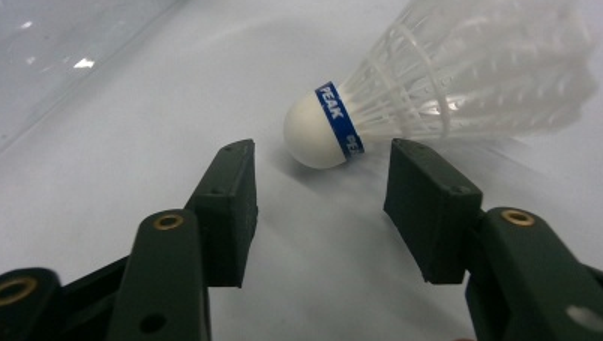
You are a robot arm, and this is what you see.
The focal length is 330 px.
Prompt: camera to the white feather shuttlecock seen at <432, 83> distance pls
A rough figure will do.
Response: 9 centimetres, roughly.

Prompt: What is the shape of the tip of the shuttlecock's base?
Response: Rounded, like a dome

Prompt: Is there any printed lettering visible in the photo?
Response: Yes, there is.

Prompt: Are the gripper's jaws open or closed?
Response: The gripper's jaws are open.

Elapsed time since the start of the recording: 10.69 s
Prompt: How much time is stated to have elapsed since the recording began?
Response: 10.69 s

Prompt: Is the spot at pixel <596, 24> at less than 8 centimetres from the camera?
Response: no

